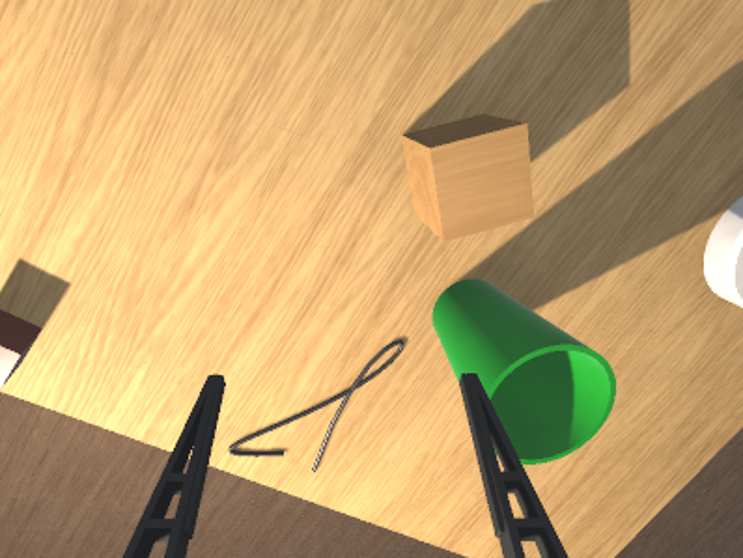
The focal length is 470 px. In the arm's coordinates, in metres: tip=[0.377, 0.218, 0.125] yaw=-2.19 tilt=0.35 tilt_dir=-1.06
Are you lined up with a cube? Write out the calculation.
Cube: pixel (469, 174)
Spot straight below the gripper: (299, 218)
Error right in the picture ~ 0.079 m
Error up in the picture ~ 0.032 m
Picture right, in the arm's axes = (cos(yaw), sin(yaw)) = (cos(-2.19), sin(-2.19)) = (-0.580, -0.814)
Picture up, in the arm's axes = (-sin(yaw), cos(yaw)) = (0.814, -0.580)
Move = error right * picture right + error up * picture up = 0.079 * (-0.580, -0.814) + 0.032 * (0.814, -0.580) = (-0.020, -0.083) m
Goal = tip + move = (0.377, 0.218) + (-0.020, -0.083) = (0.357, 0.135) m
Distance to move = sqrt((-0.020)**2 + (-0.083)**2) = 0.085 m
Lined up (within 0.02 m)? 0.085 >= 0.02, so no
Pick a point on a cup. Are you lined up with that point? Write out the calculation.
Cup: pixel (540, 389)
Spot straight below the gripper: (299, 218)
Error right in the picture ~ 0.127 m
Error up in the picture ~ -0.090 m
Picture right, in the arm's axes = (cos(yaw), sin(yaw)) = (cos(-2.19), sin(-2.19)) = (-0.580, -0.814)
Picture up, in the arm's axes = (-sin(yaw), cos(yaw)) = (0.814, -0.580)
Move = error right * picture right + error up * picture up = 0.127 * (-0.580, -0.814) + (-0.090) * (0.814, -0.580) = (-0.147, -0.051) m
Goal = tip + move = (0.377, 0.218) + (-0.147, -0.051) = (0.230, 0.167) m
Distance to move = sqrt((-0.147)**2 + (-0.051)**2) = 0.156 m
Lined up (within 0.02 m)? 0.156 >= 0.02, so no
